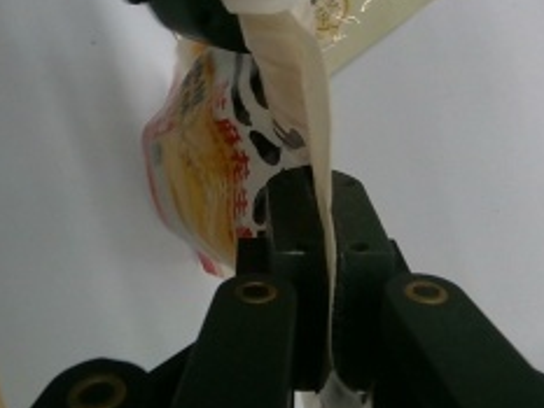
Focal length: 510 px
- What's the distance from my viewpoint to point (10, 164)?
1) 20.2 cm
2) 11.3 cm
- 1
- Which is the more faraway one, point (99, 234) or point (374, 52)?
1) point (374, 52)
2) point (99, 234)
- 1
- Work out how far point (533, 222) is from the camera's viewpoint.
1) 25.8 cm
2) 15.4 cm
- 1
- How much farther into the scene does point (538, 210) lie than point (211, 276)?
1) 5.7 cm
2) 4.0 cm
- 2
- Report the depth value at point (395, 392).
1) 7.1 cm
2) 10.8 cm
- 1
